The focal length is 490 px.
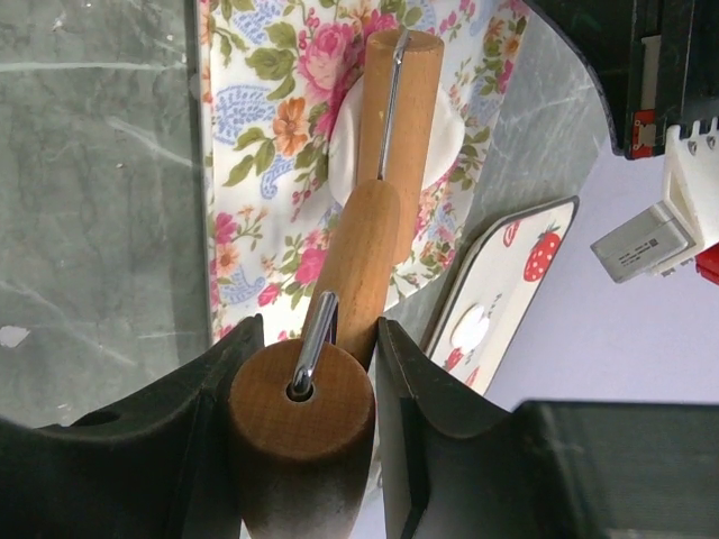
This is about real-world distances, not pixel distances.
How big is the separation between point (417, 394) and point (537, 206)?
19.14 inches

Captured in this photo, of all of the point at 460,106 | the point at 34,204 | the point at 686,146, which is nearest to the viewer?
the point at 34,204

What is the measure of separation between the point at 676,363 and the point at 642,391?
58 mm

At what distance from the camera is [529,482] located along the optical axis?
0.039 metres

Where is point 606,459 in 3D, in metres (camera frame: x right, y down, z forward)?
(0.016, 0.012, 0.032)

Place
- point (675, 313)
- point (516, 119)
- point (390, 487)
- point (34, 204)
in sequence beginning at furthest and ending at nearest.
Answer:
1. point (675, 313)
2. point (516, 119)
3. point (34, 204)
4. point (390, 487)

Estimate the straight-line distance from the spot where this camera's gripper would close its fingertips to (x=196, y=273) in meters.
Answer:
0.087

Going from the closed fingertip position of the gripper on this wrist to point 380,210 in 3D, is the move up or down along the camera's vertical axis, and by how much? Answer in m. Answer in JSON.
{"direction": "up", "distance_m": 0.040}

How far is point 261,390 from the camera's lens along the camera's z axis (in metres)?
0.100

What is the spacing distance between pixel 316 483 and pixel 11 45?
13.3 centimetres

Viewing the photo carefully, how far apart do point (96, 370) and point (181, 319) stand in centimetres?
4.0

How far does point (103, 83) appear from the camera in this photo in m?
0.144

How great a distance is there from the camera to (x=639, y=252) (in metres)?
0.232

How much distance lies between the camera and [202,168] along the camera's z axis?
0.603ft

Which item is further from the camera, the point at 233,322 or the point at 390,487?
the point at 233,322

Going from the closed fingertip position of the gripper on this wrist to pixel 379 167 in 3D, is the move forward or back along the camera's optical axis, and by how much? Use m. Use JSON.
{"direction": "forward", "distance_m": 0.060}

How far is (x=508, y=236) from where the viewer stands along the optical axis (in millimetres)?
495

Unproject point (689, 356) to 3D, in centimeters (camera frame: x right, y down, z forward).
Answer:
(39.3, 10.4, 59.5)

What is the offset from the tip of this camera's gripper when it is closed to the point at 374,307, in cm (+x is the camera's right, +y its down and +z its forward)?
(1.7, -0.6, 0.4)

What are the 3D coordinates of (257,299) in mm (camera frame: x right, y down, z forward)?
(-52, 15, 248)

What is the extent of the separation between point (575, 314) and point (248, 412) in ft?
2.160

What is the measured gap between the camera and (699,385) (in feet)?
1.948

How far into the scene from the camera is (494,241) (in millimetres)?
468

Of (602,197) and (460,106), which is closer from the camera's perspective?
(460,106)

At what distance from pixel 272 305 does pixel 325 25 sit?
0.139 m

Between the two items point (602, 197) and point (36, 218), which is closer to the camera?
point (36, 218)

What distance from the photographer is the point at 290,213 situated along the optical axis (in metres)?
0.233
